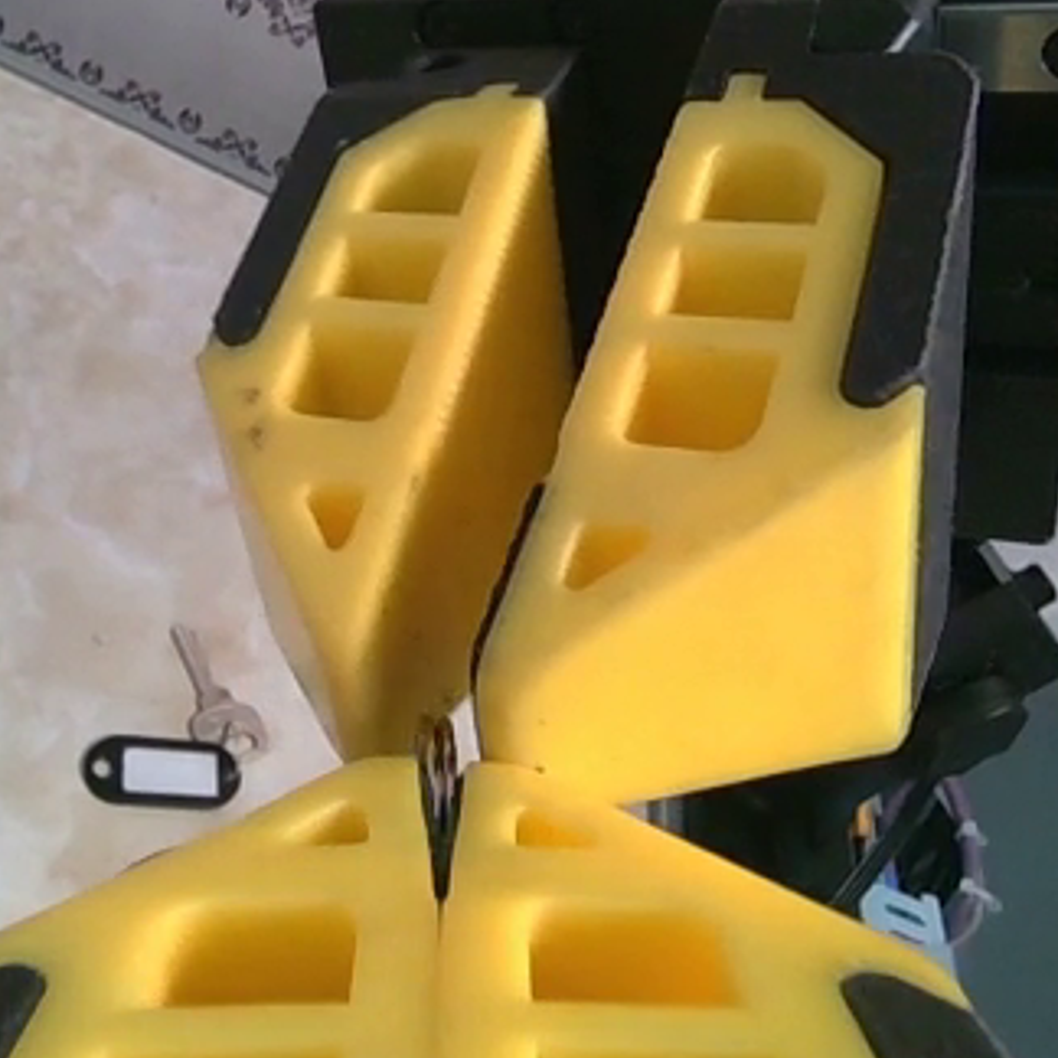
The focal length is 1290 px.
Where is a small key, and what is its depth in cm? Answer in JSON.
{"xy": [210, 693], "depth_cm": 42.4}
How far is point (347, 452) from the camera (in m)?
0.104
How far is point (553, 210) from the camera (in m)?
0.129
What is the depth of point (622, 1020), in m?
0.061
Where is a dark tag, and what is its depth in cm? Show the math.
Position in the image: (168, 769)
Opposite edges: (83, 772), (240, 772)
Size in the image = 240 - 83 = 157 px
Real size: about 4.8 cm
Depth = focal length * real size / size in the image = 1290 * 4.8 / 157 = 39.4 cm
